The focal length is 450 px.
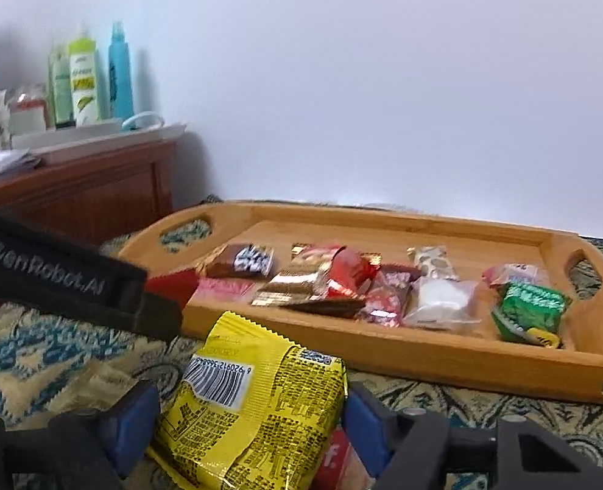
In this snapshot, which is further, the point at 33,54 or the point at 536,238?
the point at 33,54

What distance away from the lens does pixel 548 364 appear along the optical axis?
0.627ft

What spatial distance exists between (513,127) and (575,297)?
365mm

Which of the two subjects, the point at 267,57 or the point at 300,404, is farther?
the point at 267,57

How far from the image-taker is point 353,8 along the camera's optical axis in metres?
0.589

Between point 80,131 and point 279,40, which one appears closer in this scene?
point 80,131

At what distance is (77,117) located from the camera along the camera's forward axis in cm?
64.5

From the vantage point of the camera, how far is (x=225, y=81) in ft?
2.269

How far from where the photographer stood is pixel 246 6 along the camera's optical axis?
0.638 meters

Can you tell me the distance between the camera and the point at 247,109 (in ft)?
2.276

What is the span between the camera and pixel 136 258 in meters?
0.335

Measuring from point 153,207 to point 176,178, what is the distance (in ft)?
0.472

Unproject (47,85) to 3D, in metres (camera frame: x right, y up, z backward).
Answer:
(-0.441, 0.295, -0.684)

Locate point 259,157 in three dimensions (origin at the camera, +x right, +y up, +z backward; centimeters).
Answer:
(-6.5, 13.9, -71.2)

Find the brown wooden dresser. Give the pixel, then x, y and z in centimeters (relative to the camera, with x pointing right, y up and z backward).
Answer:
(98, 190), at (-25.4, 7.2, -53.1)

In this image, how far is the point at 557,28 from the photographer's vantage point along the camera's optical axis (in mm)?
496

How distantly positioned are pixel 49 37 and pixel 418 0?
0.734m

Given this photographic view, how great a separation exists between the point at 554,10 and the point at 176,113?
621 mm
